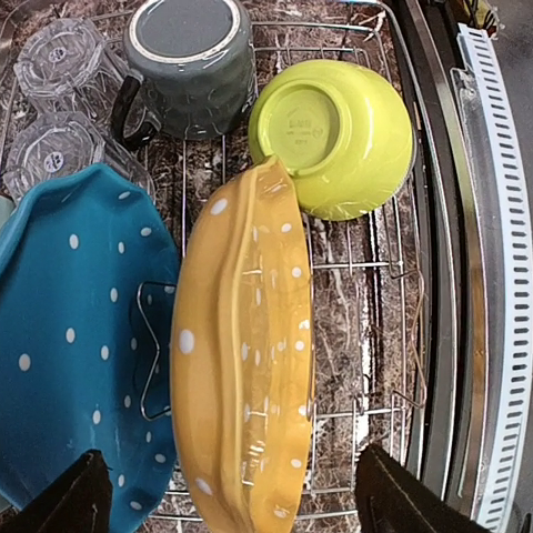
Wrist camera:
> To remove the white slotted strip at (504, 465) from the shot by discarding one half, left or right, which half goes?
right
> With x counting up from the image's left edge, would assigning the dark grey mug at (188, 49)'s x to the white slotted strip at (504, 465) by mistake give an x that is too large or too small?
too small
